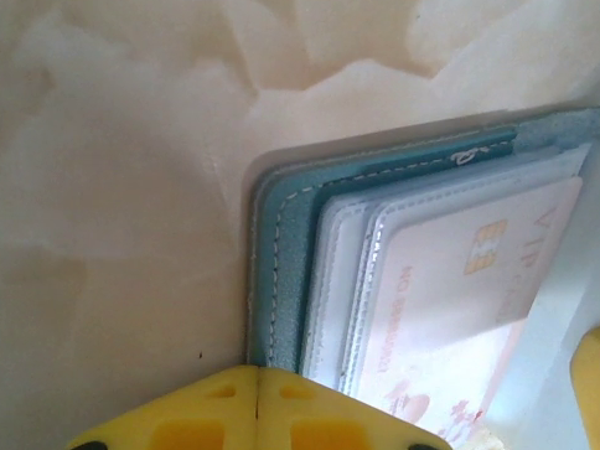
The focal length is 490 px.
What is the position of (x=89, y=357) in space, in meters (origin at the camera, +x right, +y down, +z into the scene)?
(-0.033, 0.021, 0.073)

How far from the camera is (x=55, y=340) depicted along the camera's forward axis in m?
0.068

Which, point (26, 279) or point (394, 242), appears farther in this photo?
point (394, 242)

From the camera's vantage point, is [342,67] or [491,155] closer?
[342,67]

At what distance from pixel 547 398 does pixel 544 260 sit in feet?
0.133

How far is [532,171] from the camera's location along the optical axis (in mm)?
102

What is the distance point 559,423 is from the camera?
0.135 meters

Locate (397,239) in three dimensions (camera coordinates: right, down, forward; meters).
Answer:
(0.017, 0.003, 0.088)

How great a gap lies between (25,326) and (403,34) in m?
0.071

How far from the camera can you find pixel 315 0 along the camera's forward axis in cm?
6.6

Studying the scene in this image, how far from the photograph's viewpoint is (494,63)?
92 millimetres

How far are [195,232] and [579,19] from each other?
8.7 cm

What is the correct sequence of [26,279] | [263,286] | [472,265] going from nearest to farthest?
[26,279] < [263,286] < [472,265]

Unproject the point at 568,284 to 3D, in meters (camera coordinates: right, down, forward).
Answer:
(0.066, 0.015, 0.127)

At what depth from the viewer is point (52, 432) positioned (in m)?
0.076

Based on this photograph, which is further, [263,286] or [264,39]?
[263,286]

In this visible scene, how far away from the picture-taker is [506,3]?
87 millimetres

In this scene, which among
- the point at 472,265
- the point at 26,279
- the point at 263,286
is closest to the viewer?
the point at 26,279

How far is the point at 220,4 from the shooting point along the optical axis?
2.31 inches

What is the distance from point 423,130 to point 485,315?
0.176 ft

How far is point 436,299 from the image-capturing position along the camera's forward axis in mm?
105

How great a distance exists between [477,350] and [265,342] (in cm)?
6.4
